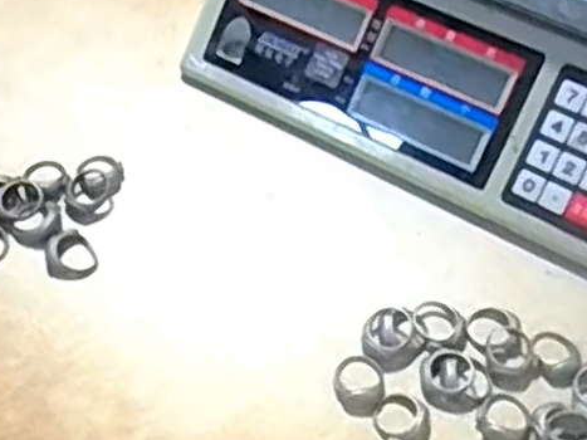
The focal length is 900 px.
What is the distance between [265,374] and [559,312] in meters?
0.146

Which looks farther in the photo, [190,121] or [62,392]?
[190,121]

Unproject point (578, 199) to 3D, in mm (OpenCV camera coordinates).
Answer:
(141, -11, 450)

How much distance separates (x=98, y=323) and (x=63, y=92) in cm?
14.7

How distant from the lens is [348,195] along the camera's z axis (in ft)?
1.569

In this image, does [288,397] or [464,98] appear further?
[464,98]

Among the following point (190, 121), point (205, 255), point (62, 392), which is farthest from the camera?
point (190, 121)

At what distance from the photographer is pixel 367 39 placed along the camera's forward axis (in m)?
0.473

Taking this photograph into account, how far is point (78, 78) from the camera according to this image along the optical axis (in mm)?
513

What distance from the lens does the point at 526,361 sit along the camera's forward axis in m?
0.430

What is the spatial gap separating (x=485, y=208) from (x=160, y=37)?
0.219 metres

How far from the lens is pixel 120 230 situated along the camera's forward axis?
1.512 feet

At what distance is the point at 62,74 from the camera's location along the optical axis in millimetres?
515

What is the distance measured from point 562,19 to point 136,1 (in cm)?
26.4

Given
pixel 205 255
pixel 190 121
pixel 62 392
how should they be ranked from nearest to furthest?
pixel 62 392 < pixel 205 255 < pixel 190 121

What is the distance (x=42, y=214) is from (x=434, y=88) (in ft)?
0.695

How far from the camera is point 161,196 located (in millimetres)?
471

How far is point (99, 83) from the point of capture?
0.512 m

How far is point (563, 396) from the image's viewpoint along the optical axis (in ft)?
1.384

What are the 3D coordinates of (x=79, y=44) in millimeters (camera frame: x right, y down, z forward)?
(-128, -105, 529)

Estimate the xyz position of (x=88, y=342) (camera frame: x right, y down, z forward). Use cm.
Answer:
(-9.6, 5.7, 42.7)

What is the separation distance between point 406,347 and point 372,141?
4.54 inches

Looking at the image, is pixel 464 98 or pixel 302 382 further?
pixel 464 98
